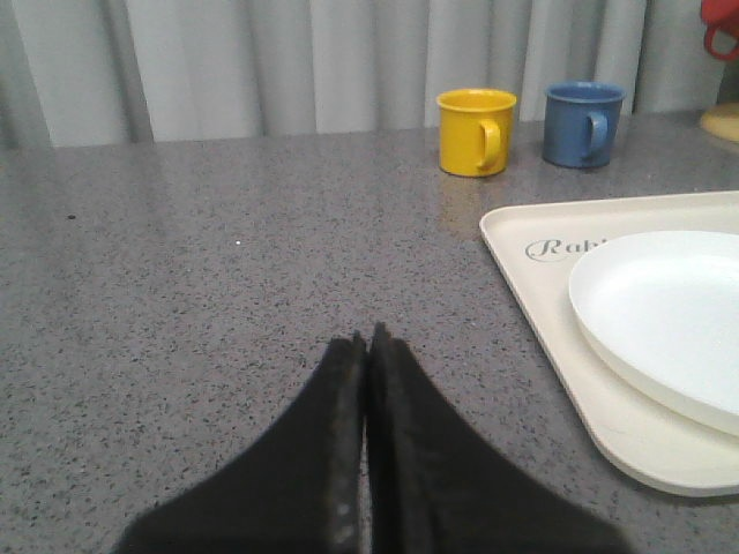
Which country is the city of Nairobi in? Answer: Kenya.
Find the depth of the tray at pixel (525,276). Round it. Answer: 39 cm.
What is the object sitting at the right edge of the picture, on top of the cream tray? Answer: It is a white plate.
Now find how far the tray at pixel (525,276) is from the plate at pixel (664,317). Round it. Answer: 9 cm.
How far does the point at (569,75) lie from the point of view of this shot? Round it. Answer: 70 cm.
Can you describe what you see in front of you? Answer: I see a speckled grey counter with a yellow mug and a blue mug at the back, a white plate on a cream tray at the right, and part of a red object in the top right corner.
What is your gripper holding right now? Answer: Nothing.
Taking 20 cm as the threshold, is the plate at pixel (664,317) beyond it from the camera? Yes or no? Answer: Yes.
